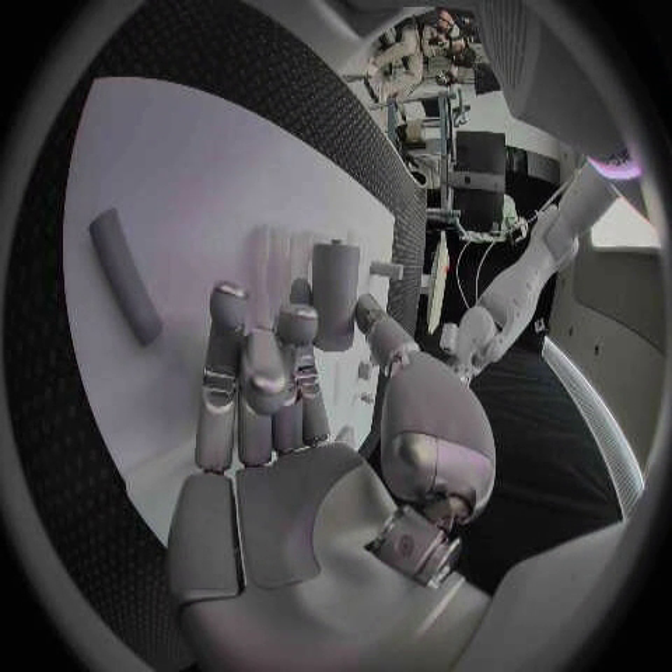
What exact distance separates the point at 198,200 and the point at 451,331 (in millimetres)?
457

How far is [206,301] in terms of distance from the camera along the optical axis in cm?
9.5

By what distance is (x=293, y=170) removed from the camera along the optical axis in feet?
0.405

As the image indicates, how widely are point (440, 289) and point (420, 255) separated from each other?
0.955 m

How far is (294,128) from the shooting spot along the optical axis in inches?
4.53

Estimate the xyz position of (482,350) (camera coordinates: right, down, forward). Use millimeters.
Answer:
(328, 28, 332)

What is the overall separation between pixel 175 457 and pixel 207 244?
0.109m

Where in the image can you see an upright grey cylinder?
(335,287)

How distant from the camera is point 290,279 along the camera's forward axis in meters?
0.143

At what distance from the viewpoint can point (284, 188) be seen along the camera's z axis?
12.2cm

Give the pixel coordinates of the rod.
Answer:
(123,273)

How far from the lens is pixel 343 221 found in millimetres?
186

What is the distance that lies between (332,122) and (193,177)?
5.86 inches

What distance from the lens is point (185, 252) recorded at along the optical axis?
0.260 feet

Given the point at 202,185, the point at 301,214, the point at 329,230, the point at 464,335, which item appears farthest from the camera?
the point at 464,335

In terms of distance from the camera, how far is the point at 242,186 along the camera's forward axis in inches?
3.81

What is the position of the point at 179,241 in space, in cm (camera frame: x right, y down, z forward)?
(-8.0, -3.9, 7.6)

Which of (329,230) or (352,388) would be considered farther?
(352,388)

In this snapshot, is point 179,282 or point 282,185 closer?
point 179,282
